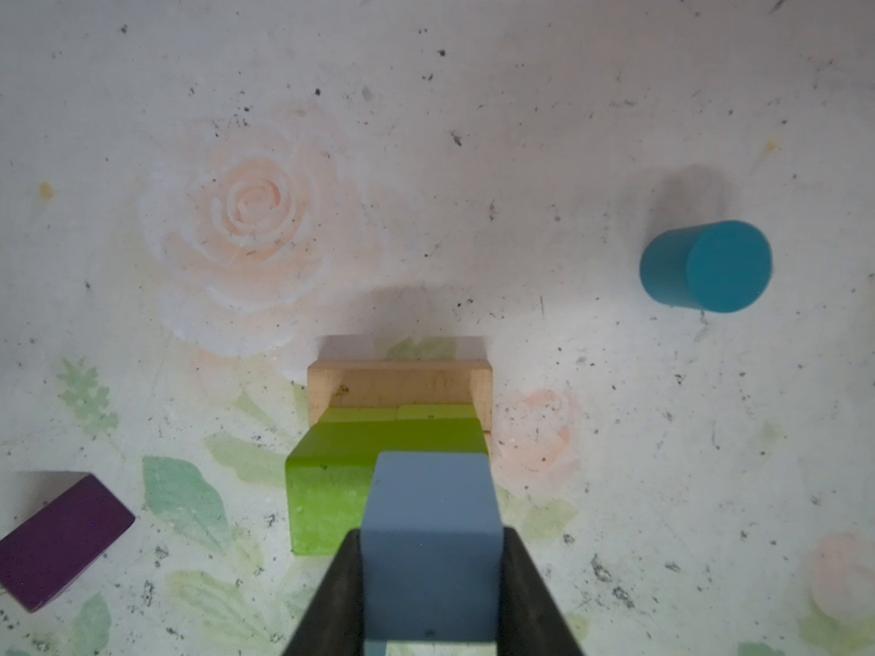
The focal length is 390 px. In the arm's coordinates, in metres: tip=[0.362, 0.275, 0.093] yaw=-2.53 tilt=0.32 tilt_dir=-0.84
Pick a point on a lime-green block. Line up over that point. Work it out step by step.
Lime-green block: pixel (339, 413)
Going straight down, the gripper lands at: (426, 552)
Error right in the picture ~ -0.036 m
Error up in the picture ~ 0.012 m
Picture right, in the arm's axes = (cos(yaw), sin(yaw)) = (cos(-2.53), sin(-2.53)) = (-0.819, -0.574)
Picture up, in the arm's axes = (-sin(yaw), cos(yaw)) = (0.574, -0.819)
Move = error right * picture right + error up * picture up = -0.036 * (-0.819, -0.574) + 0.012 * (0.574, -0.819) = (0.036, 0.011) m
Target = tip + move = (0.362, 0.275) + (0.036, 0.011) = (0.398, 0.286) m
Length of the move = sqrt(0.036**2 + 0.011**2) = 0.038 m
Lined up before moving (within 0.02 m)? 0.038 >= 0.02, so no
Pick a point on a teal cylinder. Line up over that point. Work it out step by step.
Teal cylinder: pixel (704, 265)
Going straight down, the gripper lands at: (426, 552)
Error right in the picture ~ 0.093 m
Error up in the picture ~ 0.063 m
Picture right, in the arm's axes = (cos(yaw), sin(yaw)) = (cos(-2.53), sin(-2.53)) = (-0.819, -0.574)
Picture up, in the arm's axes = (-sin(yaw), cos(yaw)) = (0.574, -0.819)
Move = error right * picture right + error up * picture up = 0.093 * (-0.819, -0.574) + 0.063 * (0.574, -0.819) = (-0.040, -0.105) m
Target = tip + move = (0.362, 0.275) + (-0.040, -0.105) = (0.322, 0.170) m
Length of the move = sqrt((-0.040)**2 + (-0.105)**2) = 0.112 m
Lined up before moving (within 0.02 m)? 0.112 >= 0.02, so no
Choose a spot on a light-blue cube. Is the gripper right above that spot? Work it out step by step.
Light-blue cube: pixel (432, 531)
Going straight down, the gripper lands at: (426, 552)
Error right in the picture ~ 0.002 m
Error up in the picture ~ 0.011 m
Picture right, in the arm's axes = (cos(yaw), sin(yaw)) = (cos(-2.53), sin(-2.53)) = (-0.819, -0.574)
Picture up, in the arm's axes = (-sin(yaw), cos(yaw)) = (0.574, -0.819)
Move = error right * picture right + error up * picture up = 0.002 * (-0.819, -0.574) + 0.011 * (0.574, -0.819) = (0.005, -0.010) m
Target = tip + move = (0.362, 0.275) + (0.005, -0.010) = (0.367, 0.265) m
Length of the move = sqrt(0.005**2 + (-0.010)**2) = 0.011 m
Lined up (within 0.02 m)? 0.011 < 0.02, so yes
